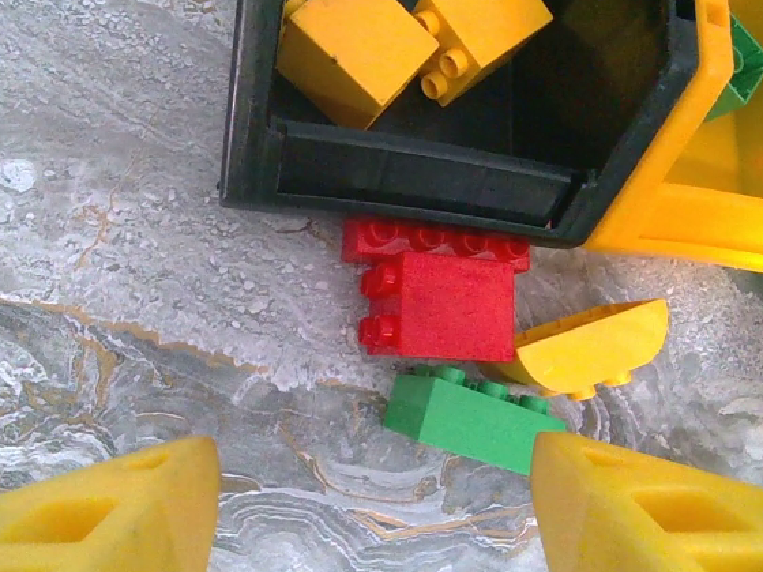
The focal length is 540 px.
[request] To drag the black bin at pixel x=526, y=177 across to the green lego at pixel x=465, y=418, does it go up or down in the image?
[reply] down
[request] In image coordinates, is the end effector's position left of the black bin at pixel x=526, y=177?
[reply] yes
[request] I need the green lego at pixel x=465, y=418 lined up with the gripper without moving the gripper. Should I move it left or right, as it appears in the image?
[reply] left
